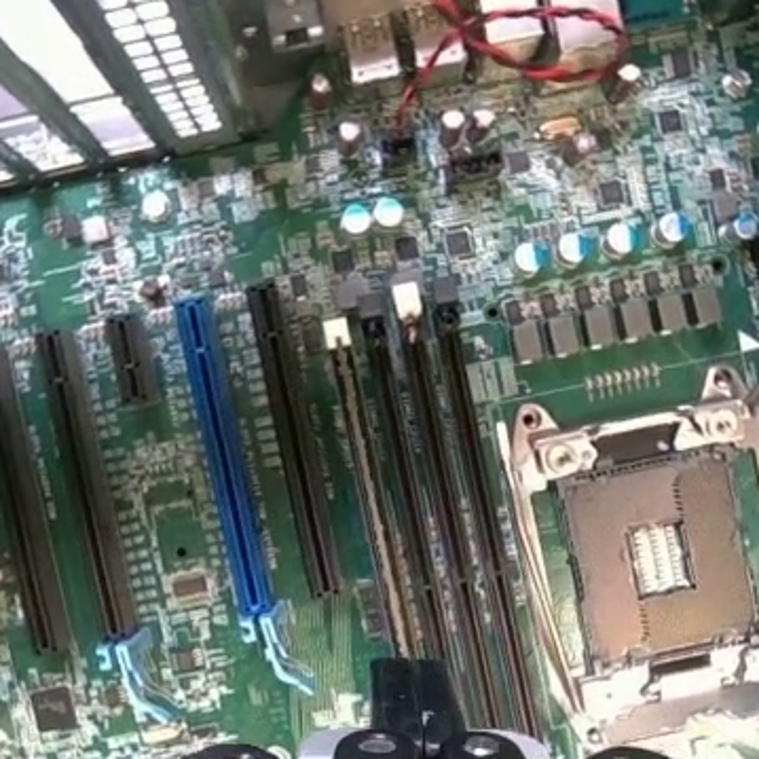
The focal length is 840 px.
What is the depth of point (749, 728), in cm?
24.0
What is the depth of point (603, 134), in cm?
23.8
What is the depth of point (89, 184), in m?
0.242
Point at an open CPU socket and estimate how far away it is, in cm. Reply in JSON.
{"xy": [662, 554], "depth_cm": 24.1}
